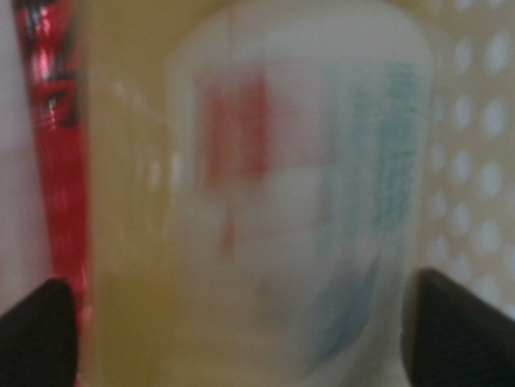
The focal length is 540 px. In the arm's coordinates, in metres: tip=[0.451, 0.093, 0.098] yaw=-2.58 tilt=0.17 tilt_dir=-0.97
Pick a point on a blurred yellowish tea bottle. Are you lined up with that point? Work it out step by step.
Blurred yellowish tea bottle: at (256, 177)
Spot straight below the gripper: (235, 205)
Offset right in the image ≈ 0.009 m
Offset up in the image ≈ 0.010 m
Image right, in the arm's axes = (cos(yaw), sin(yaw)) = (cos(-2.58), sin(-2.58)) = (-0.846, -0.533)
Image up, in the arm's axes = (-sin(yaw), cos(yaw)) = (0.533, -0.846)
Move = offset right × image right + offset up × image up = 0.009 × (-0.846, -0.533) + 0.010 × (0.533, -0.846) = (-0.002, -0.013) m
Target = tip + move = (0.451, 0.093) + (-0.002, -0.013) = (0.449, 0.080) m
Length of the move = √((-0.002)² + (-0.013)²) = 0.013 m
Lined up (within 0.02 m)? 0.013 < 0.02, so yes
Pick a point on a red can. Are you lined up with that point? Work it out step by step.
Red can: at (48, 105)
Spot straight below the gripper: (235, 205)
Offset right in the image ≈ -0.067 m
Offset up in the image ≈ 0.040 m
Image right, in the arm's axes = (cos(yaw), sin(yaw)) = (cos(-2.58), sin(-2.58)) = (-0.846, -0.533)
Image up, in the arm's axes = (-sin(yaw), cos(yaw)) = (0.533, -0.846)
Move = offset right × image right + offset up × image up = -0.067 × (-0.846, -0.533) + 0.040 × (0.533, -0.846) = (0.078, 0.002) m
Target = tip + move = (0.451, 0.093) + (0.078, 0.002) = (0.529, 0.095) m
Length of the move = √(0.078² + 0.002²) = 0.078 m
Lined up (within 0.02 m)? 0.078 ≥ 0.02, so no
